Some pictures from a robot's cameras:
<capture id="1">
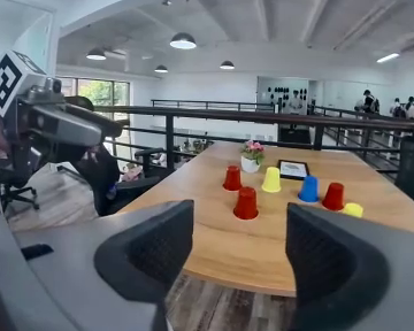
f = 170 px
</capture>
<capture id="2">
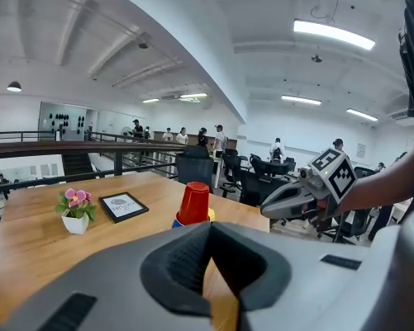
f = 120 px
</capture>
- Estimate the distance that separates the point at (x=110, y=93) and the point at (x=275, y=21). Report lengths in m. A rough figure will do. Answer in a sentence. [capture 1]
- It's about 6.2 m.
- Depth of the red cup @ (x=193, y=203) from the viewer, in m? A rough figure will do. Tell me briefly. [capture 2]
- Roughly 0.2 m.
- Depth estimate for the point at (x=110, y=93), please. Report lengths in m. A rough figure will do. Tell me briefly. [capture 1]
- Somewhere near 5.9 m.
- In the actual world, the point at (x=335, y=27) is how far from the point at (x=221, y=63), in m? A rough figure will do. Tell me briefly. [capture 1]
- Roughly 4.0 m.
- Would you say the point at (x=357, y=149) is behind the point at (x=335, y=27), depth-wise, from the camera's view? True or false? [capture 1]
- False.
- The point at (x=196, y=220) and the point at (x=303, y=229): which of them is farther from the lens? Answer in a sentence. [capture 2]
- The point at (x=303, y=229) lies farther out.
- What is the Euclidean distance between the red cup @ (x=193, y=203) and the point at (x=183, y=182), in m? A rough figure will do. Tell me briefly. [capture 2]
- Approximately 1.3 m.
